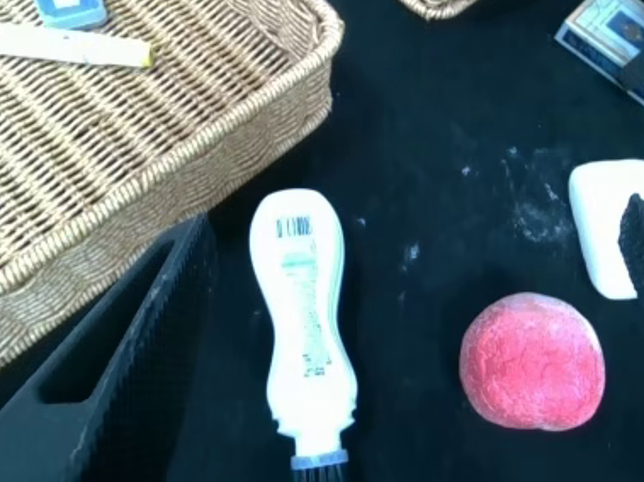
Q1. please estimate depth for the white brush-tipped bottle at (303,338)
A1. around 0.261 meters

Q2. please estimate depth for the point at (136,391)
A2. around 0.085 meters

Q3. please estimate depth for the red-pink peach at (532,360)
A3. around 0.235 meters

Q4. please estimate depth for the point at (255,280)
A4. around 0.308 meters

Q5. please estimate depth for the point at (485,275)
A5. around 0.316 meters

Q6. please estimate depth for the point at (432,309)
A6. around 0.307 meters

